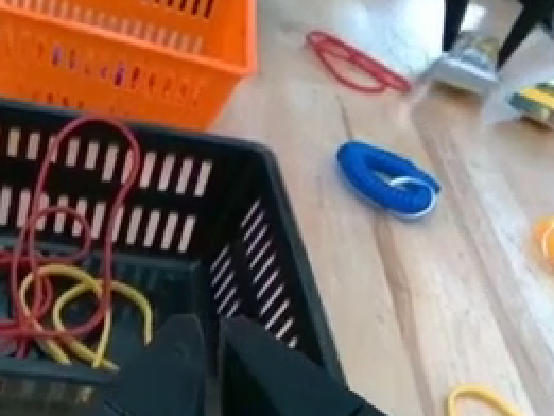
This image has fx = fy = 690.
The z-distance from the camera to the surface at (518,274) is 35.3 cm.
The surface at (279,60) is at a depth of 45.4 cm.
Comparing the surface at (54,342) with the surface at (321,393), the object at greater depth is the surface at (54,342).
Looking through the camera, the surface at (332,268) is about 30.6 cm away.
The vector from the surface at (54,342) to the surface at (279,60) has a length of 28.6 cm.
